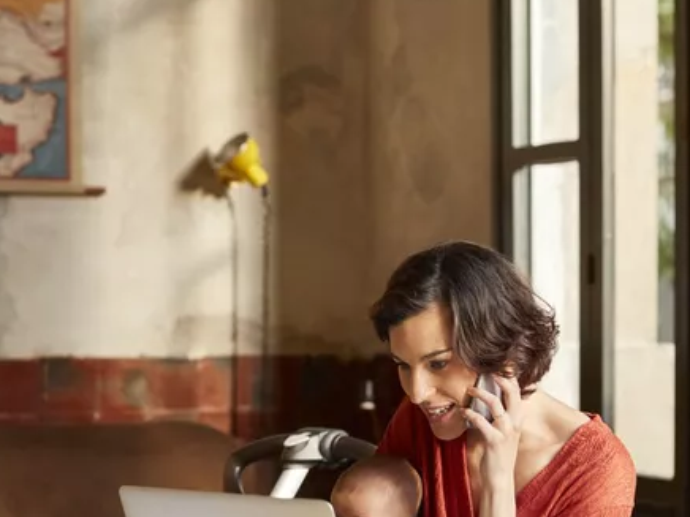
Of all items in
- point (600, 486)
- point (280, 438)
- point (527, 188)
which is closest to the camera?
point (600, 486)

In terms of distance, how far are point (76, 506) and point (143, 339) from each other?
30.5 inches

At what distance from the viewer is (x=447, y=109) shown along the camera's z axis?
6.03m

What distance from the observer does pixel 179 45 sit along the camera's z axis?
618 cm

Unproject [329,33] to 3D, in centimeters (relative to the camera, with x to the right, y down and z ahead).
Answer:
(-6, -84, 639)

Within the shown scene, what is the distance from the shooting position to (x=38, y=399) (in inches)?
233

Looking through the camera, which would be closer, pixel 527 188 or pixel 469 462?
pixel 469 462

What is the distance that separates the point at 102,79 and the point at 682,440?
242cm

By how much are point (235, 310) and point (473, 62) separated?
1.25m

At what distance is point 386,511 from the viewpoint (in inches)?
118

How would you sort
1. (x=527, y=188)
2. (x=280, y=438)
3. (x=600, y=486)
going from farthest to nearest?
(x=527, y=188) → (x=280, y=438) → (x=600, y=486)

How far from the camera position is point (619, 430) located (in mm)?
5331

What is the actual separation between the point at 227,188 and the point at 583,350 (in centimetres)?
153

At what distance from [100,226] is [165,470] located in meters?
0.94

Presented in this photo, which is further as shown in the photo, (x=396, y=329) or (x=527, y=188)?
(x=527, y=188)

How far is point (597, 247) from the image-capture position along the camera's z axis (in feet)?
17.4

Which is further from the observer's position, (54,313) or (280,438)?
(54,313)

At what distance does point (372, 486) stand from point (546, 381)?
2715 mm

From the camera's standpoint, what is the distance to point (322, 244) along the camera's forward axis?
6.35m

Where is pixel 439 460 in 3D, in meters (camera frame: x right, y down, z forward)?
(0.17, 0.37, 3.14)

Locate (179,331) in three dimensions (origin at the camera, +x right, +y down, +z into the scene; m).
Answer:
(-0.60, 0.26, 6.14)

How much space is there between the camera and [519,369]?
3000mm

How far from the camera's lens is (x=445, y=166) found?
19.7ft
